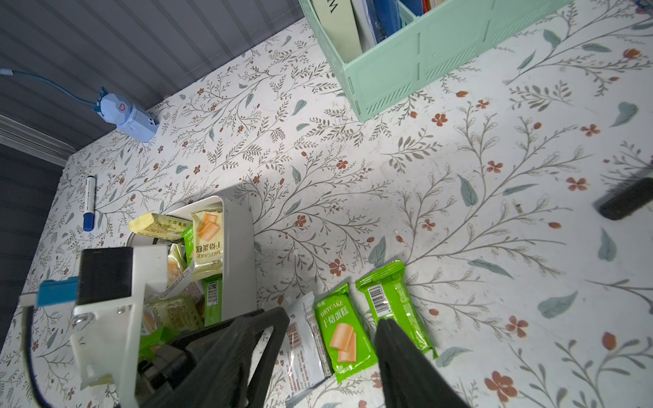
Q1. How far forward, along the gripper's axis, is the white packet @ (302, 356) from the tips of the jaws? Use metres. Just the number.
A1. 0.091

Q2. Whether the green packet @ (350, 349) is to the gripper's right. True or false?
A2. True.

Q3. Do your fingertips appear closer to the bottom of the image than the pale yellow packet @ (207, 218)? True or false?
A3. True.

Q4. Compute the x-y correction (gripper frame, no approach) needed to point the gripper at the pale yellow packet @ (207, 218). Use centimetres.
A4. 14.1 left and 6.3 down

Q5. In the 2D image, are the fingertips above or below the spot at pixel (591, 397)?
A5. Above.

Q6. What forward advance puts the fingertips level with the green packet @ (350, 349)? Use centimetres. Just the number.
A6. 7.7

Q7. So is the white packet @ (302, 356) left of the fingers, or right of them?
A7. left

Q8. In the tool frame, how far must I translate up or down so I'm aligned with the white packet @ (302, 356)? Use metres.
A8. 0.168 down

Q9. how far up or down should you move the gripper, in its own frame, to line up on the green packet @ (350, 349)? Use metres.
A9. 0.135 down

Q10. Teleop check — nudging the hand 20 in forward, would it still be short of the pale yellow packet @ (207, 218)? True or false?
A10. False.

